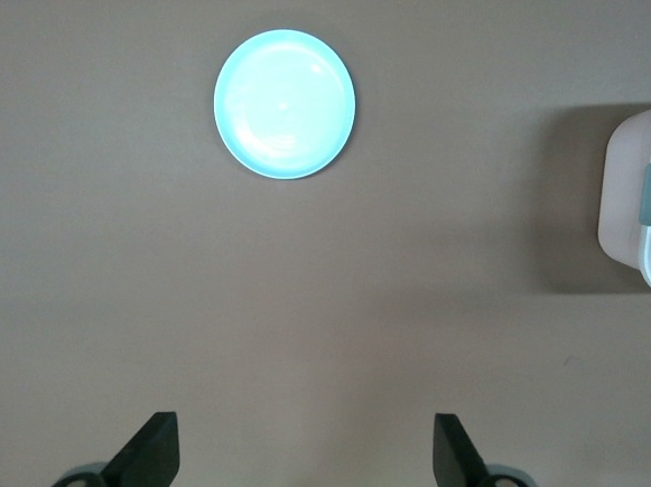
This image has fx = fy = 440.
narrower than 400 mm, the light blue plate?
yes

